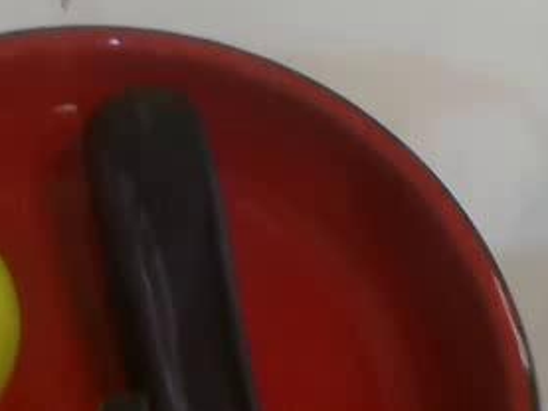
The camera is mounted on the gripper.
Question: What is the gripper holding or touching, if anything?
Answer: Nothing that can be seen

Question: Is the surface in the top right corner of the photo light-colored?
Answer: Yes, it is whitish.

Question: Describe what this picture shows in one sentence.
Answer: A long, dark eggplant lies in a round red dish with a dark rim, with part of a yellow-green object visible at the left edge.

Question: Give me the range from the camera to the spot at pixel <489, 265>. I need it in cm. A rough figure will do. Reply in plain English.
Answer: The camera depth at the spot at pixel <489, 265> is 35 cm.

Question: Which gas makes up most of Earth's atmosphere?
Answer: Nitrogen

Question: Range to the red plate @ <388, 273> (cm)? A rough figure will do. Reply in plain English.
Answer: Along the camera's viewing axis, the red plate @ <388, 273> is 37 cm out.

